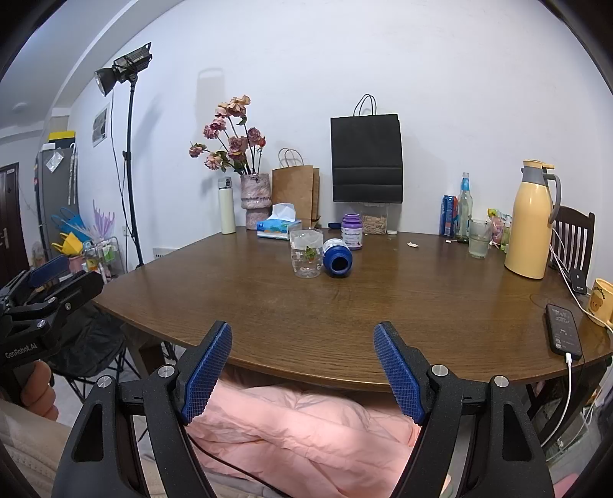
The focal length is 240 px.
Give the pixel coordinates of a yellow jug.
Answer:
(531,222)

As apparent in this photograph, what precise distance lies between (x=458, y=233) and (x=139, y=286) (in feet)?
3.422

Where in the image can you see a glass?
(479,238)

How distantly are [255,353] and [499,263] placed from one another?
680mm

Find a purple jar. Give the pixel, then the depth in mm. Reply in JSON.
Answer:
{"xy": [351, 232], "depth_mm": 637}

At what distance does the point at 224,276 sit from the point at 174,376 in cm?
45.2

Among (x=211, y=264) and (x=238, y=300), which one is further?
(x=211, y=264)

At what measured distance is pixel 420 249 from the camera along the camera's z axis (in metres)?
0.645

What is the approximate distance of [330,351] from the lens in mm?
268

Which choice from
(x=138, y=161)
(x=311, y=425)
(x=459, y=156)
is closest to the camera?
(x=311, y=425)

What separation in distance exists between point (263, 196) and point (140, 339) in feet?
2.271

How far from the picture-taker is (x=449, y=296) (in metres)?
0.371

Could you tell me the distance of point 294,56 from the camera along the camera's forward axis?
75.3 cm

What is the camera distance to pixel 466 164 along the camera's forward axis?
70.9 centimetres

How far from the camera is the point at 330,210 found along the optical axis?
0.951 metres

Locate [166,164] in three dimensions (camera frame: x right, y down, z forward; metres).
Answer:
(-0.795, -0.554, 1.126)

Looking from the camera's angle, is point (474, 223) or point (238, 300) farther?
point (474, 223)

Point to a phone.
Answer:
[563, 328]

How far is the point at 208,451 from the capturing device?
0.212 meters

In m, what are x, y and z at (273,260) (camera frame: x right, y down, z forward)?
(-0.073, 0.004, 0.590)

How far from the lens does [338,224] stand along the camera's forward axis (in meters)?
0.934
